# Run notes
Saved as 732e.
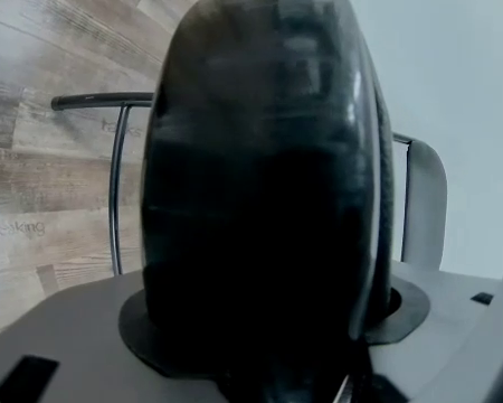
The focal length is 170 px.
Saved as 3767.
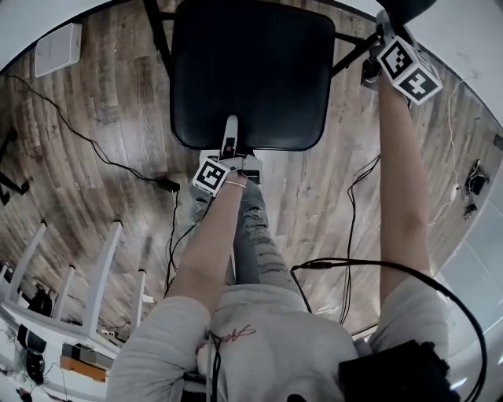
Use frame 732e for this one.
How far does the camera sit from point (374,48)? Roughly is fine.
37 centimetres.
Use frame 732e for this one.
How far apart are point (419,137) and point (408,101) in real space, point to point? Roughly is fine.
14 centimetres.
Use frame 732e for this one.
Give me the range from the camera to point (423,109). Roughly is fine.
35 centimetres.
